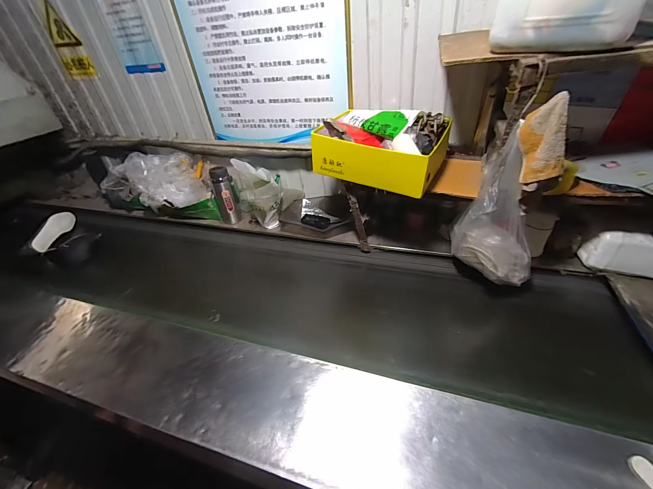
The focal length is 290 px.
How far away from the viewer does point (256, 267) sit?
1100 millimetres

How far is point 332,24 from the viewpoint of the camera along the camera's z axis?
2.854ft

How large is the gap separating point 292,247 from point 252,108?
0.56 meters

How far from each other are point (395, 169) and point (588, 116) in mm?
575

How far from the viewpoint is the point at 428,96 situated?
0.91 metres

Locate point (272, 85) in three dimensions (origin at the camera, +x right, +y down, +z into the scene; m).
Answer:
(-0.189, -0.561, 1.029)

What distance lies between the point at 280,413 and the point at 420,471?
27.2 centimetres

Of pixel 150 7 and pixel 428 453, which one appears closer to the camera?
pixel 428 453

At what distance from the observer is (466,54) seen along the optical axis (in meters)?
0.61

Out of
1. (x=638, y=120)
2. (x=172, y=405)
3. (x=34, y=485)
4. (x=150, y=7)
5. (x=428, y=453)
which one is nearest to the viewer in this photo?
(x=428, y=453)

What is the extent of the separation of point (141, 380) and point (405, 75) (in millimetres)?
1100

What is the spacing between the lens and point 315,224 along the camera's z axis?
1.15 metres

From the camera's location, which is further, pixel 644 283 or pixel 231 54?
pixel 231 54

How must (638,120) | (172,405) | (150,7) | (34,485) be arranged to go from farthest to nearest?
(34,485) → (150,7) → (638,120) → (172,405)

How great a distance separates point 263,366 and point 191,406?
16.3 centimetres

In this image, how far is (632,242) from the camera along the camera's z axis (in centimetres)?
78.8

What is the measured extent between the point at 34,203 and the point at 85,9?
102.7 centimetres

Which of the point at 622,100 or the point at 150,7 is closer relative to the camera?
the point at 622,100

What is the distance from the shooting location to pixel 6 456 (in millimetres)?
1247

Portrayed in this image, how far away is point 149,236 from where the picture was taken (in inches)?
47.42

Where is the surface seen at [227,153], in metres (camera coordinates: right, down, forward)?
(-0.420, -0.388, 1.245)

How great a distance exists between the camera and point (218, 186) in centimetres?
114.1

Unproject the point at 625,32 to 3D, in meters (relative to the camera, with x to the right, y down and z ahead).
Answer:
(0.512, -0.363, 0.500)
